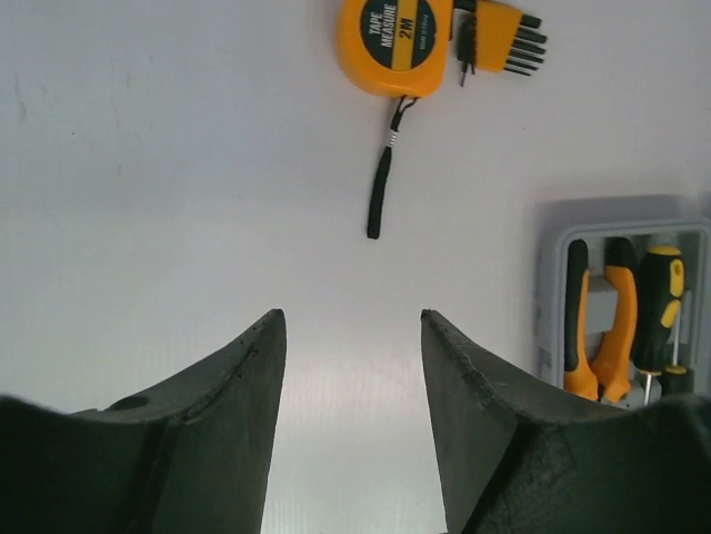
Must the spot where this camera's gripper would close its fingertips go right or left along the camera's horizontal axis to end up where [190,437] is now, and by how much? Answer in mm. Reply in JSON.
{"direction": "left", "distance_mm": 24}

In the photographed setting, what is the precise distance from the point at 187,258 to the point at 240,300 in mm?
36

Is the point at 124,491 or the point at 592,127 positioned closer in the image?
the point at 124,491

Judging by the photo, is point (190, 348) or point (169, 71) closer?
point (169, 71)

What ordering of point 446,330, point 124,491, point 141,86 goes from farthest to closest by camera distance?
point 141,86 → point 446,330 → point 124,491

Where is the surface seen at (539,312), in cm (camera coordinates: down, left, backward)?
(2.8, -11.6, -27.7)

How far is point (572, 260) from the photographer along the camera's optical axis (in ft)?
0.856

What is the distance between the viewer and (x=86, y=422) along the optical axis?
1.62 inches

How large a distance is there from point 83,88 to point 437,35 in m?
0.177

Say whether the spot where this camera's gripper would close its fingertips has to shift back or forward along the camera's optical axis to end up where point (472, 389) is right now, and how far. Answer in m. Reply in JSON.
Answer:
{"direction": "back", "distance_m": 0.066}

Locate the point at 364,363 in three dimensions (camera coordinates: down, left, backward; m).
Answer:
(0.057, -0.004, -0.261)

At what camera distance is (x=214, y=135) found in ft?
0.730

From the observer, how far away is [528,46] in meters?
0.250

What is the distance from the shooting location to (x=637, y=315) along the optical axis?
0.907 feet

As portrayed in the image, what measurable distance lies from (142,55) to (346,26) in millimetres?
101

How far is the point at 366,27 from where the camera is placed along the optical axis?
0.212m

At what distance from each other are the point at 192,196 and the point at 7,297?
10.2 cm

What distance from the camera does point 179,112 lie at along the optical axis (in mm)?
217

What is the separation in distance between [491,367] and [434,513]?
0.805ft

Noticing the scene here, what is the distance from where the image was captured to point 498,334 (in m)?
0.279

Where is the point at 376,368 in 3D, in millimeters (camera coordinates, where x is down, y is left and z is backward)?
(61, -11, -264)

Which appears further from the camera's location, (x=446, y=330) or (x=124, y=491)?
(x=446, y=330)

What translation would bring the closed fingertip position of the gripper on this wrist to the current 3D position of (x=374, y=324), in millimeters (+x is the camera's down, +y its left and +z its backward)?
(15, -12, -110)

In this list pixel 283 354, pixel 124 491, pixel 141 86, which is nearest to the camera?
pixel 124 491

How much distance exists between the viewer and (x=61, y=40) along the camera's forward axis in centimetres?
20.1

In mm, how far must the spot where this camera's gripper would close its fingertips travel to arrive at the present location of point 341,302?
103

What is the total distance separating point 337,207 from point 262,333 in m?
0.134
